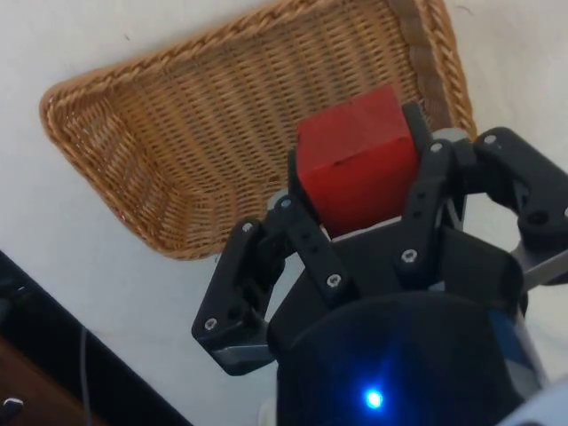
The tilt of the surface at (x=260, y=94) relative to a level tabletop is 2°.
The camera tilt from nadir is 41°.
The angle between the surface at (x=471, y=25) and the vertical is 90°.
